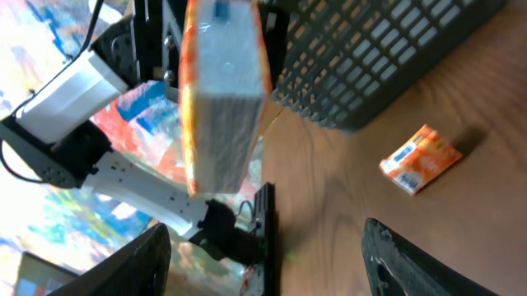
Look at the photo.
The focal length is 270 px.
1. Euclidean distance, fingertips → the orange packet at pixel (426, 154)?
Around 11.4 inches
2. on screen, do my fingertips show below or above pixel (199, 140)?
Below
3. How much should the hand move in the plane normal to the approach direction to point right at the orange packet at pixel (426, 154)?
7.6 inches to the right, 2.6 inches down
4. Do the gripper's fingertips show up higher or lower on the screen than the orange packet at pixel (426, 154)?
Lower
